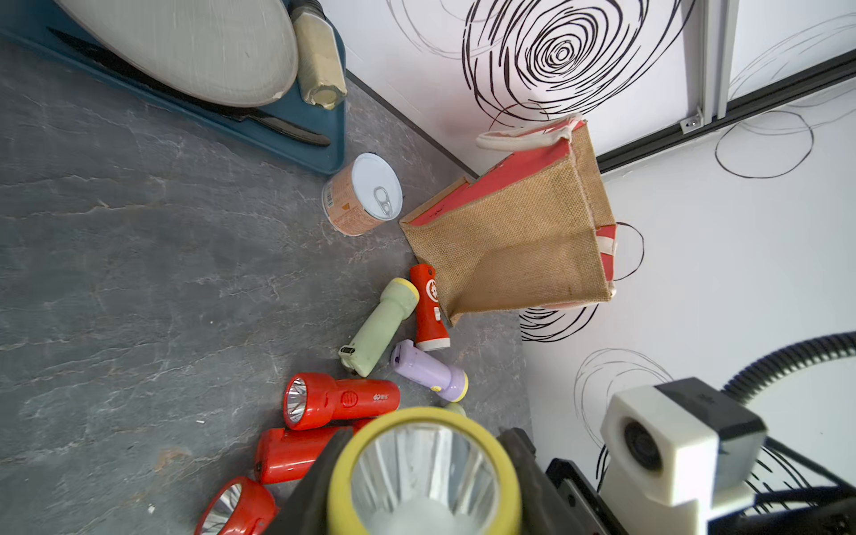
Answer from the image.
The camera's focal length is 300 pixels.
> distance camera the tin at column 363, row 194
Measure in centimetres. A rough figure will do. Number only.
33
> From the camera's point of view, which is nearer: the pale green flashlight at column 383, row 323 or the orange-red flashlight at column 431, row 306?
pale green flashlight
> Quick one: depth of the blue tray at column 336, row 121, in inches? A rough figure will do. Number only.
15
